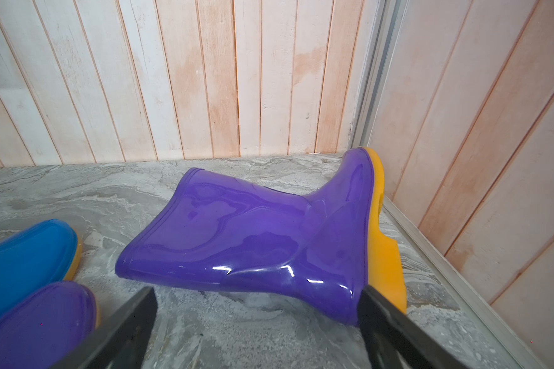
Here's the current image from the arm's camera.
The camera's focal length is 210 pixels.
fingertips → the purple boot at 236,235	132 mm.
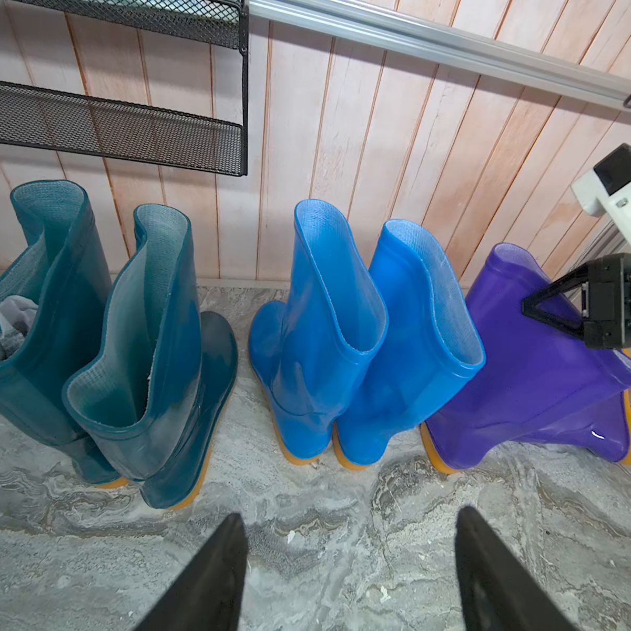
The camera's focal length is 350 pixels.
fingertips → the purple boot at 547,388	299 mm.
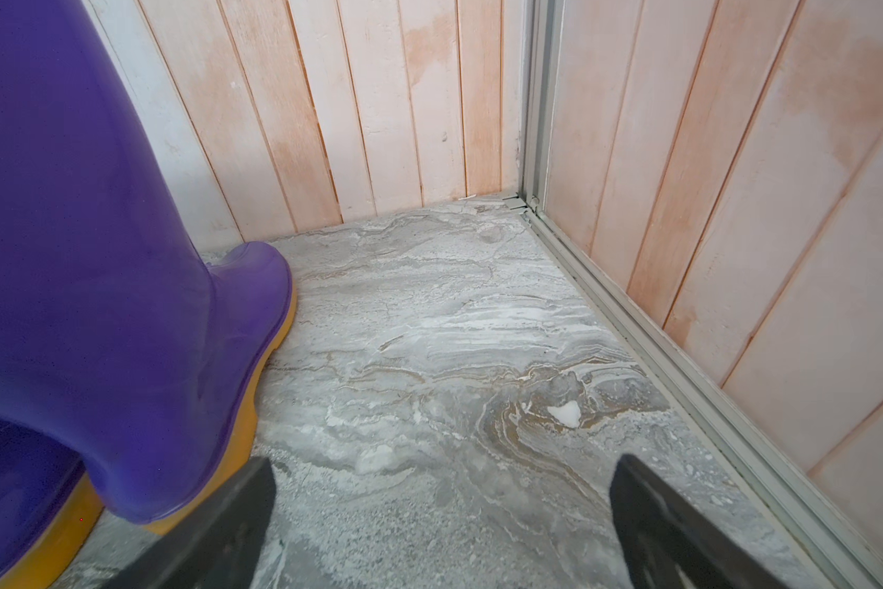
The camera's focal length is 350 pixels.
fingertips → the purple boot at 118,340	169 mm.
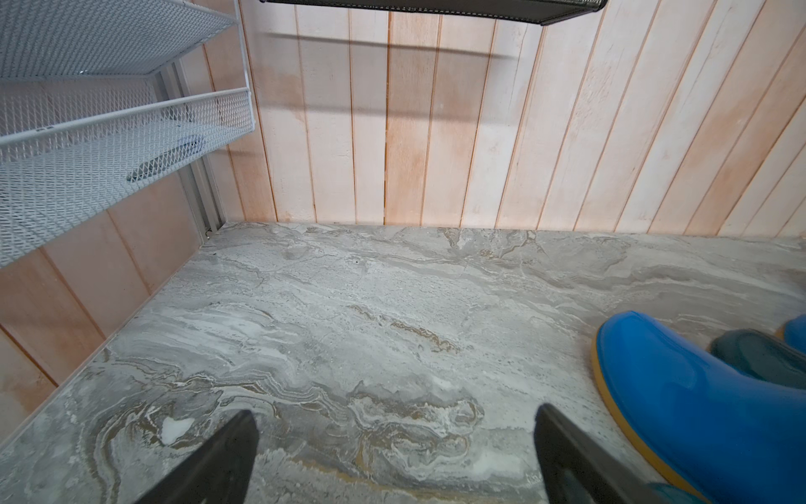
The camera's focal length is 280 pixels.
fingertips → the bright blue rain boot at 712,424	221 mm.
